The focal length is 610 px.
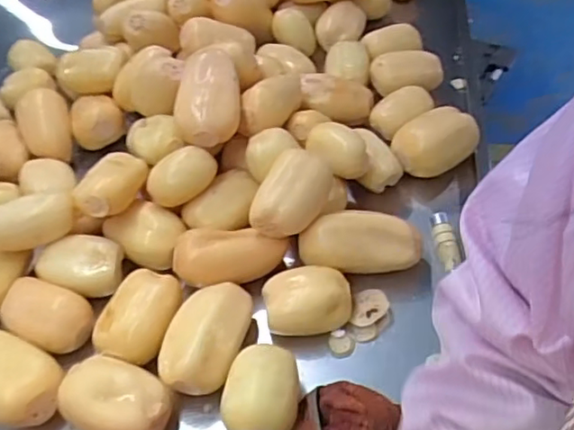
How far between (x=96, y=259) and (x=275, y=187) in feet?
0.757

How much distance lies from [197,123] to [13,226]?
0.814 ft

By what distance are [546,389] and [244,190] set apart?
1.620ft

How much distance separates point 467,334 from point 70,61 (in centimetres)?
77.5

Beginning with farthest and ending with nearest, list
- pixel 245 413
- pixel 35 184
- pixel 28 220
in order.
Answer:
pixel 35 184 → pixel 28 220 → pixel 245 413

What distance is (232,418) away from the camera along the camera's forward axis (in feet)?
1.890

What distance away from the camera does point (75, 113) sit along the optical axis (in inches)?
37.63

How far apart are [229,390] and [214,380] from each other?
0.138 feet

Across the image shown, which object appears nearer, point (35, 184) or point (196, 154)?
point (196, 154)

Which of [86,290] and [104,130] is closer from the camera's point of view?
[86,290]

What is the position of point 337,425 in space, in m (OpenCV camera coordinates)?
(0.049, 0.203, 0.585)

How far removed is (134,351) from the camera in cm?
64.9

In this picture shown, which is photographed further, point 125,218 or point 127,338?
point 125,218

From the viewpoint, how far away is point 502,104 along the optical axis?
6.742 ft

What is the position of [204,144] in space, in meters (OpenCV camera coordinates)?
(-0.104, -0.089, 0.761)

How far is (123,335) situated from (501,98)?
1.754 metres

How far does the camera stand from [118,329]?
650 mm

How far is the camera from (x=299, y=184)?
71.2 centimetres

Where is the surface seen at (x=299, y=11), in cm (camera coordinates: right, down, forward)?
(2.1, -34.6, 102.7)

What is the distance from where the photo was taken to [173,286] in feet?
2.285

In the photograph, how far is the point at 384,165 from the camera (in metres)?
0.811

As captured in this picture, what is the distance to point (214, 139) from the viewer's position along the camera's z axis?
29.91 inches

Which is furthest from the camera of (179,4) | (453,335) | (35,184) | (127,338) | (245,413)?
(179,4)
